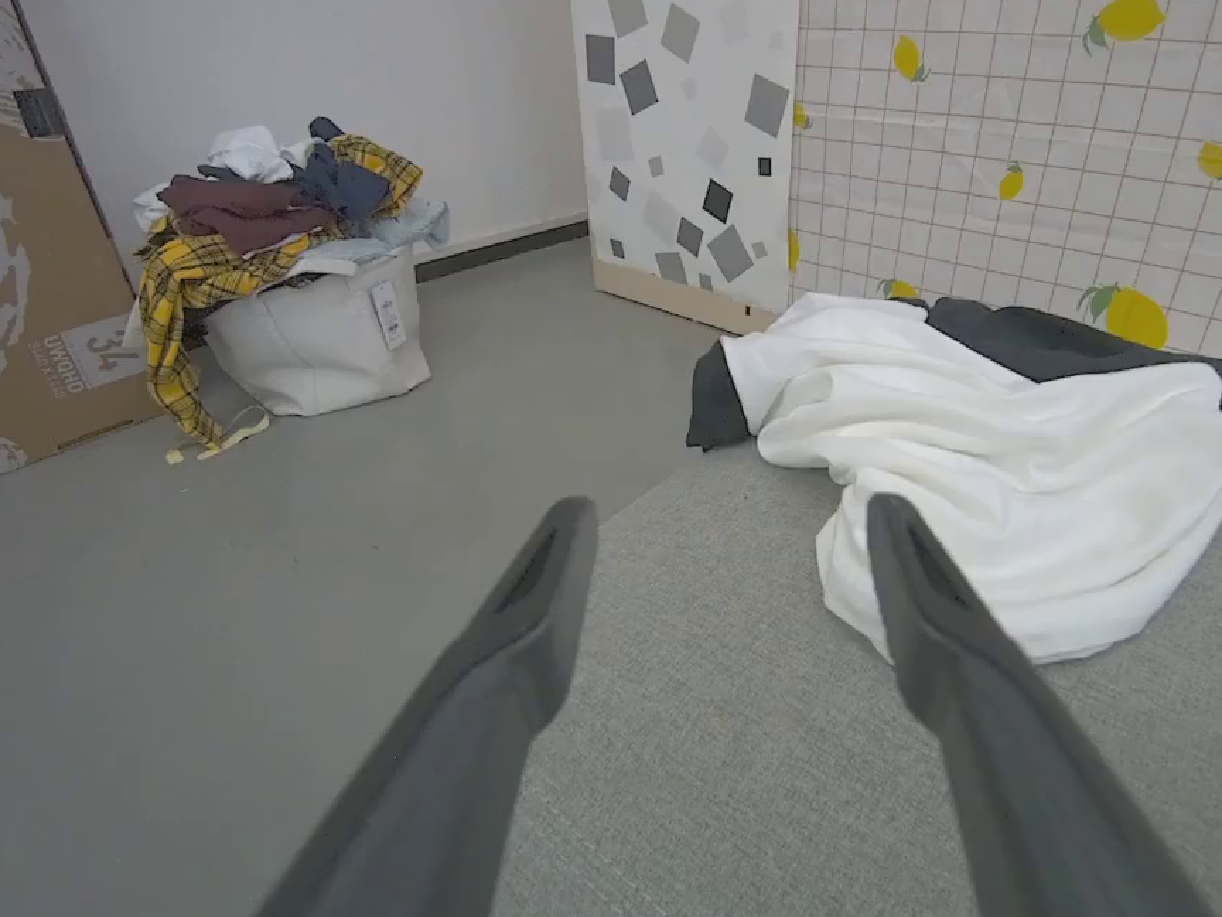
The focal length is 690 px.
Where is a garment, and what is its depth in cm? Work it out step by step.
Pixel: (249, 212)
Endpoints: (243, 254), (247, 182)
Size in pixels = sqrt((247 - 243)**2 + (254 - 182)**2) = 72 px
Physical size ~ 10.3 cm
Depth = focal length * physical size / size in pixels = 690 * 10.3 / 72 = 98.7 cm
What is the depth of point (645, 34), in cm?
123.7
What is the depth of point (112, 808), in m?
0.636
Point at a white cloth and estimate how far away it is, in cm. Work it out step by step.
Pixel: (1067, 474)
Endpoints: (759, 452), (1207, 543)
Size in pixels = sqrt((1207 - 759)**2 + (543 - 452)**2) = 457 px
Physical size ~ 20.8 cm
Depth = focal length * physical size / size in pixels = 690 * 20.8 / 457 = 31.4 cm
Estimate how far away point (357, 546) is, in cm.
94.3
